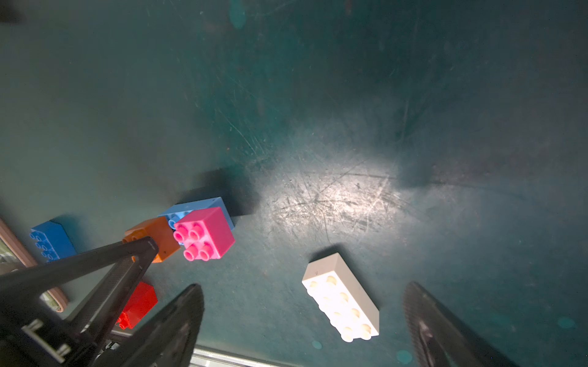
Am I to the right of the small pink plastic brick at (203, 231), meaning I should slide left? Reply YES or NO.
YES
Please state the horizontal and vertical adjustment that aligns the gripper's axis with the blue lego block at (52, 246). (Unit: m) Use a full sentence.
To center the blue lego block at (52, 246) on the tool axis, the gripper moves 0.370 m left and 0.133 m down.
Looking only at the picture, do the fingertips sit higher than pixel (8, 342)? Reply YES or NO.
YES.
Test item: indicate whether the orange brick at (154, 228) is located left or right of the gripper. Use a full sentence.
Relative to my fingers, the orange brick at (154, 228) is on my left.
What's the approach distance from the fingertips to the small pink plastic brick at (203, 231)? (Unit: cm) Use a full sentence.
In the pointing direction, the distance still to close between the jaws and the small pink plastic brick at (203, 231) is 5.6 cm.
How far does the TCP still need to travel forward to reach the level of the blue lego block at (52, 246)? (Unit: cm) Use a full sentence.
Along where the gripper points, the separation between its tips and the blue lego block at (52, 246) is 17.1 cm.
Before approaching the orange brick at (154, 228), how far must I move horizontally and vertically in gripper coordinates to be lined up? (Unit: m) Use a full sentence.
To line the gripper up with the orange brick at (154, 228) in its own frame, it should move 0.126 m left and 0.027 m down.
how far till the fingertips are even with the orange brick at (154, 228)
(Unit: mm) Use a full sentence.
The approach depth from the fingertips to the orange brick at (154, 228) is about 80 mm.
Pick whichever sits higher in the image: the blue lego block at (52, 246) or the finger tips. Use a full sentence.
In the image, the blue lego block at (52, 246) appears higher than the finger tips.
